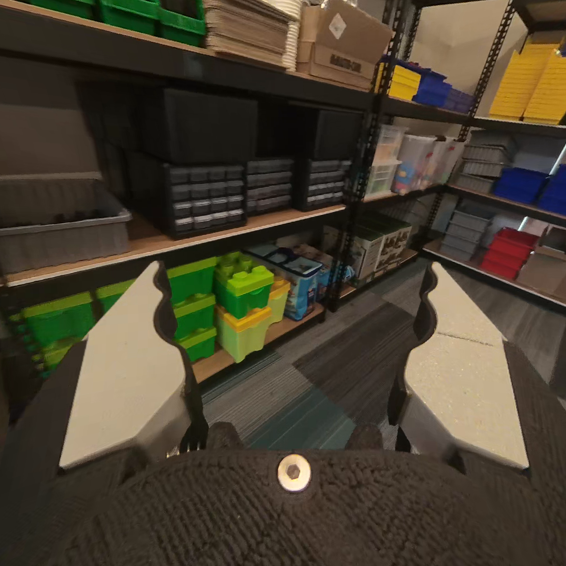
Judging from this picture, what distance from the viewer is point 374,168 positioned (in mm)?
1362

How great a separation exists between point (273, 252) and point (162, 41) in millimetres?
1042

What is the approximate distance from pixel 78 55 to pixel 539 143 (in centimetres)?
303.5

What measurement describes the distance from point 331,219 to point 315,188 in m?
0.176

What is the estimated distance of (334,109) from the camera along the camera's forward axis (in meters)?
1.004

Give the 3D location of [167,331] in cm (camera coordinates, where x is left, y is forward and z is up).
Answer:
(4.0, 10.1, -1.7)

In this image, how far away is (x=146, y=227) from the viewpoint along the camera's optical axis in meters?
0.889

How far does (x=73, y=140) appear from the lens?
1.086 meters

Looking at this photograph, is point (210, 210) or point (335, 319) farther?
point (335, 319)

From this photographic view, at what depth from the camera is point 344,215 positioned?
4.321 ft

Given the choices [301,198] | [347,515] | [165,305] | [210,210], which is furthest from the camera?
[301,198]

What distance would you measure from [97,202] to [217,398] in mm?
851

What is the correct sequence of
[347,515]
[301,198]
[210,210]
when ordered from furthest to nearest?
[301,198] > [210,210] > [347,515]

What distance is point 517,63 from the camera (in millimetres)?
1721

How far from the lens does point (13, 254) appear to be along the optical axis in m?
0.603

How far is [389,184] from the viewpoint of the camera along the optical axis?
158.2cm

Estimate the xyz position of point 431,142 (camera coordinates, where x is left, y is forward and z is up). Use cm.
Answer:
(-81.5, 147.0, 77.0)

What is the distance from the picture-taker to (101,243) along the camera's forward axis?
0.691 metres

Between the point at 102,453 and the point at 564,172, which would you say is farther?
the point at 564,172

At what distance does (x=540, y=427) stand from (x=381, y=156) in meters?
1.555

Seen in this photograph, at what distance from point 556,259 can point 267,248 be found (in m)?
2.039

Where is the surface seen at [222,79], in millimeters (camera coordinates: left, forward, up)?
(145, 679, 495)

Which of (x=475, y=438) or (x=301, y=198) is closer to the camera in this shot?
(x=475, y=438)
